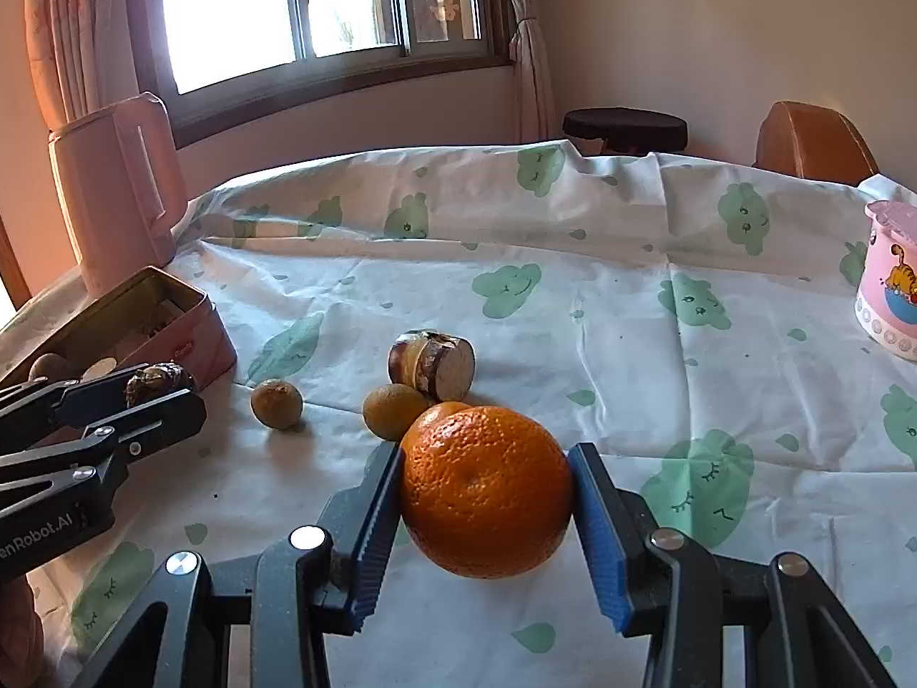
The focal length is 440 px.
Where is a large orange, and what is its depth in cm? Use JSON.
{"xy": [488, 488], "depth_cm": 9.5}
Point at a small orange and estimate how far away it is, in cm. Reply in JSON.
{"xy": [444, 410], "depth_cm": 11.8}
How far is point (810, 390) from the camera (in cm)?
18.7
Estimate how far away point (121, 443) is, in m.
0.107
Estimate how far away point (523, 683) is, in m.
0.106
